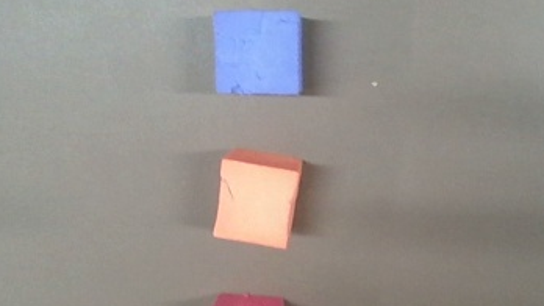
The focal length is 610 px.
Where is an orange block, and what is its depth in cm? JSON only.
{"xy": [260, 183], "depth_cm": 47.0}
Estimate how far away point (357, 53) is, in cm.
49.6
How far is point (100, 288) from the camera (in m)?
0.56
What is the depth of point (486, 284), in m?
0.55
